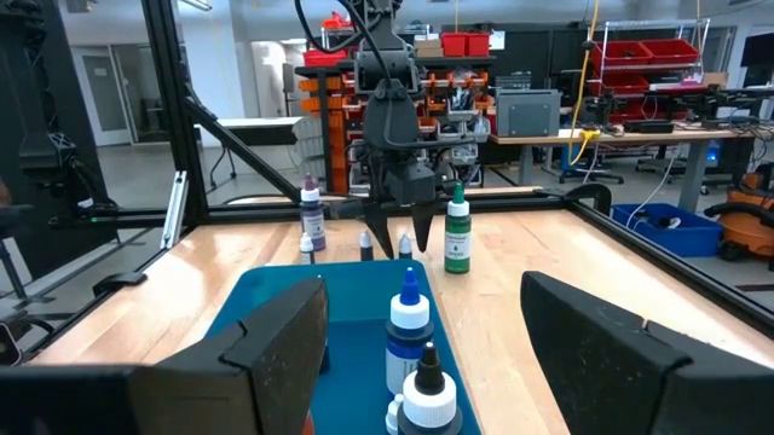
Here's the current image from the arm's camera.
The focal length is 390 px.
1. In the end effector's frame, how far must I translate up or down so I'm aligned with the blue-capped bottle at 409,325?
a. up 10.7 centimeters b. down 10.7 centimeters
b
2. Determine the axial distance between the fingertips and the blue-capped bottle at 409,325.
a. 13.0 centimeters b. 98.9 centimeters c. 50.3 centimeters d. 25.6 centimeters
a
